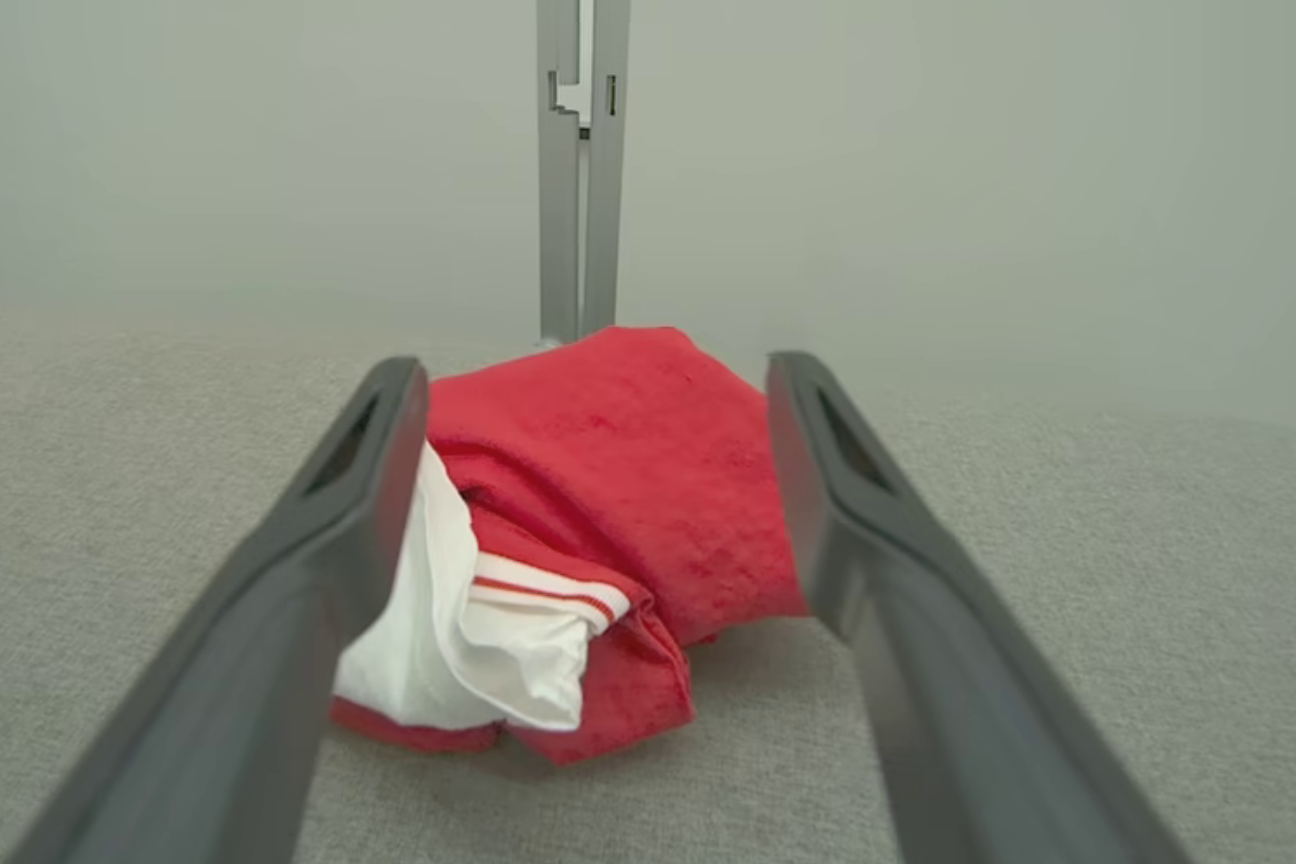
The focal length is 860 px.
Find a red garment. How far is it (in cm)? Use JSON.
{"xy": [601, 438], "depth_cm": 26.8}
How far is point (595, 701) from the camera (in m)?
0.25
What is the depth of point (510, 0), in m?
0.76
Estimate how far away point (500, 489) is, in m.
0.26
